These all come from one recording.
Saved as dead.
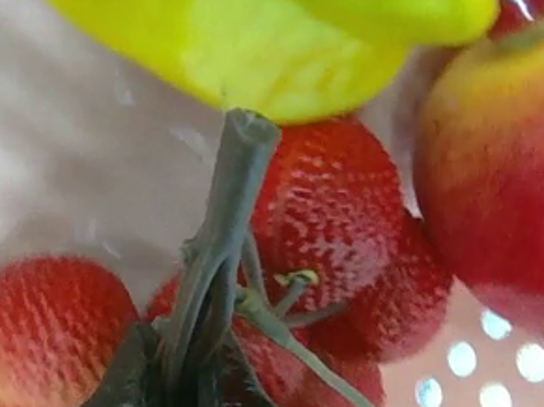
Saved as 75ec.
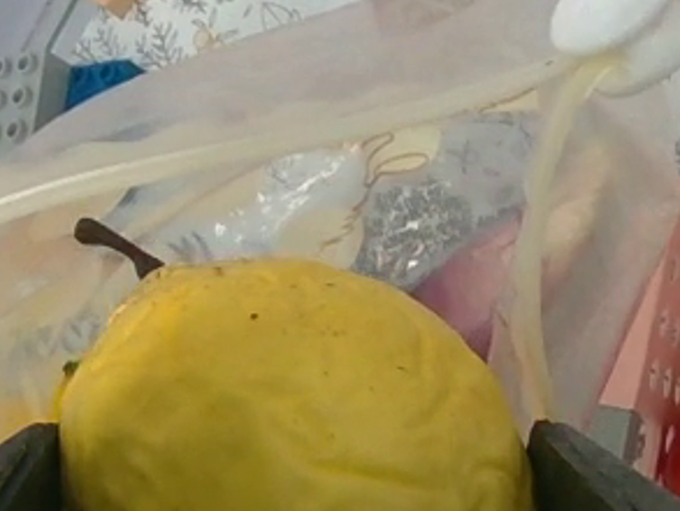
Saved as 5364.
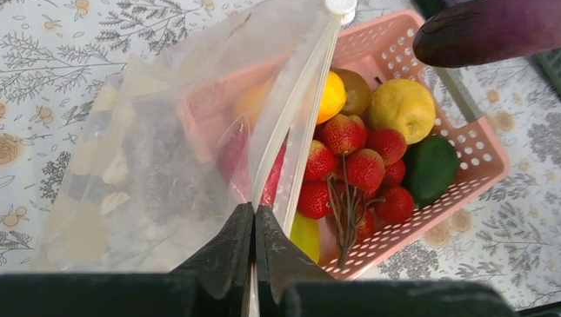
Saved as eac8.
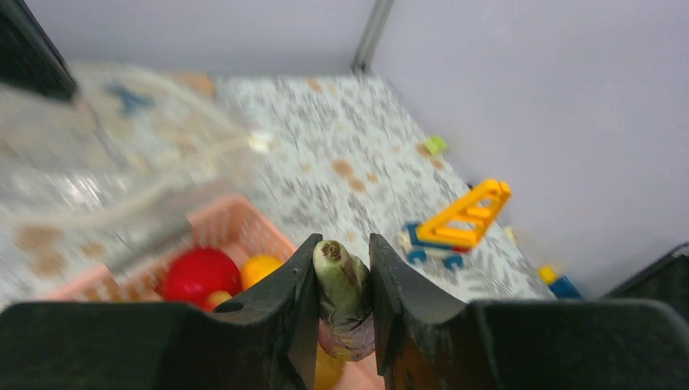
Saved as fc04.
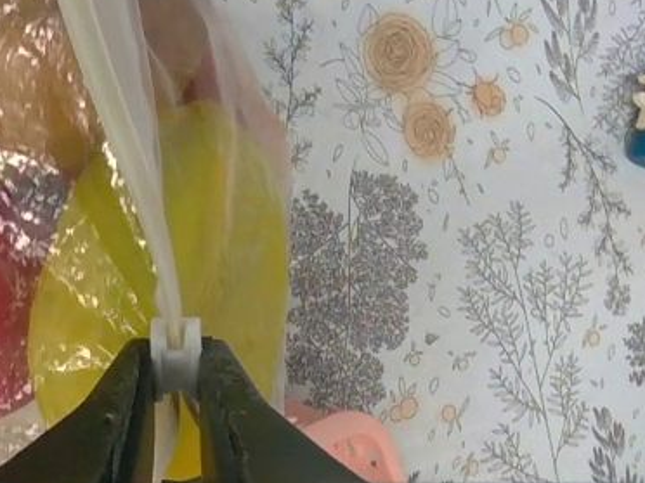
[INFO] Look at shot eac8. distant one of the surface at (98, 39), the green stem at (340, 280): The surface at (98, 39)
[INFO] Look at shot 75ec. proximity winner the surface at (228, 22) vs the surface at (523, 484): The surface at (523, 484)
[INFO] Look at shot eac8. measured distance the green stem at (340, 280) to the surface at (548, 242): 60.1 centimeters
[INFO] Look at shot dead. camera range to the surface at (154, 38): 11.4 centimeters
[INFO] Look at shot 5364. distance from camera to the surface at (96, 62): 37.9 centimeters
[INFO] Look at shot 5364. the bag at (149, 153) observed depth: 34.7 centimeters
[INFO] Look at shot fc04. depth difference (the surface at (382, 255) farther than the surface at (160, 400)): 25.8 centimeters
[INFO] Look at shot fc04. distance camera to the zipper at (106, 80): 11.4 centimeters
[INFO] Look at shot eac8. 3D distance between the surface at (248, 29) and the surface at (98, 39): 25.2 centimeters
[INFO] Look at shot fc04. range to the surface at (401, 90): 39.0 centimeters
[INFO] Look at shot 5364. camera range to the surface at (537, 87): 57.9 centimeters
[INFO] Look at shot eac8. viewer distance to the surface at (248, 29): 68.0 centimeters
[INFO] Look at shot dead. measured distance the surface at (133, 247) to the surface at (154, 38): 8.4 centimeters
